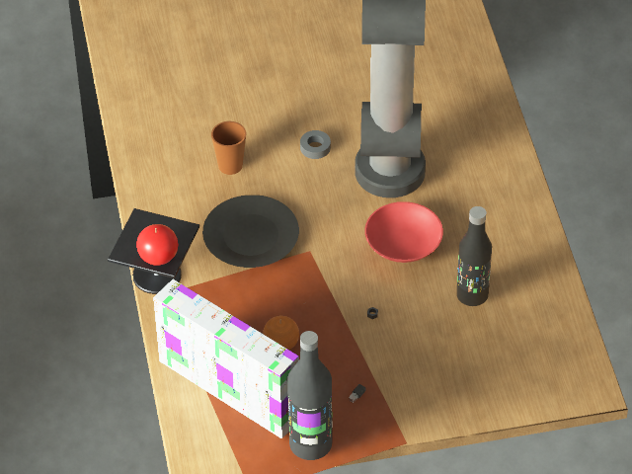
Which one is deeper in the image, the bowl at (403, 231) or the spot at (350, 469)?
the spot at (350, 469)

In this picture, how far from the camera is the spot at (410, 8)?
419 centimeters

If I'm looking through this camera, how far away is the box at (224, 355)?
408 centimeters

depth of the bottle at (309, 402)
398 centimeters

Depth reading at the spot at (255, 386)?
408 centimeters

